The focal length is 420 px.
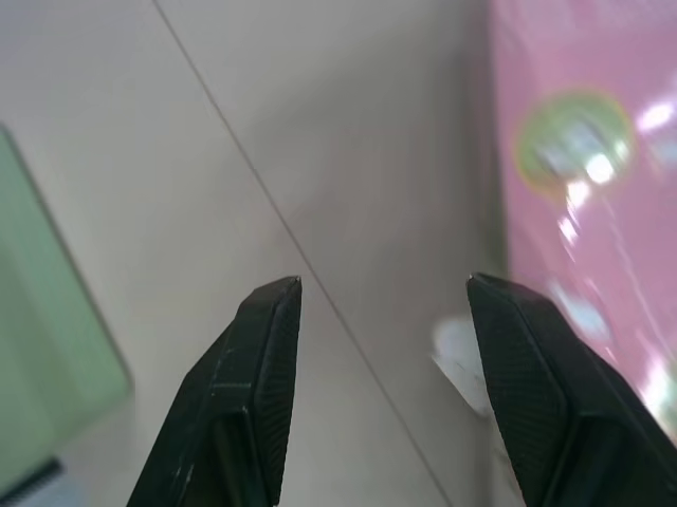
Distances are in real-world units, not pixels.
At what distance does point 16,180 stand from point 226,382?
0.324 meters

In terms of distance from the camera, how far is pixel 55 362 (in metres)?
0.273

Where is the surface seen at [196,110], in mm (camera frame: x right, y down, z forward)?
(-71, -73, 207)

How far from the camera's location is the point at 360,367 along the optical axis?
0.644 feet

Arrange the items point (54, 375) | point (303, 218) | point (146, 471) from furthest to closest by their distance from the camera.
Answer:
point (54, 375) > point (303, 218) > point (146, 471)

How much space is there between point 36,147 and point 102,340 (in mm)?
145

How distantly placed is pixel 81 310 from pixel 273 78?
23.0cm

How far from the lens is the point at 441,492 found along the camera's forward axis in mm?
193

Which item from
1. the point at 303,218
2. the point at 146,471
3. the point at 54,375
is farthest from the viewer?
the point at 54,375

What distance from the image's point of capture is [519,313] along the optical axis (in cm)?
7.5

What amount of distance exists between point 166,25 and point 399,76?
0.127 m

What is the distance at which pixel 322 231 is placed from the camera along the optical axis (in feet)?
0.620

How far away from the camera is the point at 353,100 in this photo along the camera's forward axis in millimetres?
164

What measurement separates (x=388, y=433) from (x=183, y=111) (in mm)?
190

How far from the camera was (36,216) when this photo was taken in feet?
0.977

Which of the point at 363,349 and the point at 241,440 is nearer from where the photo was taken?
the point at 241,440

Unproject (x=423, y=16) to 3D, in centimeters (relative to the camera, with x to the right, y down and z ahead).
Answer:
(2.9, -8.2, 14.2)

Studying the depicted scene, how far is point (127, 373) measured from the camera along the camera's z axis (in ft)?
1.005

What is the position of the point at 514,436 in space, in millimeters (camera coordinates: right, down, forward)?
(32, 33, 75)

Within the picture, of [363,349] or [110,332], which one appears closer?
[363,349]

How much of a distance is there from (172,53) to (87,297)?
0.644 ft

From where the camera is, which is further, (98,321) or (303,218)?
(98,321)

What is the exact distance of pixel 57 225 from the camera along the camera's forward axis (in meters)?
0.300
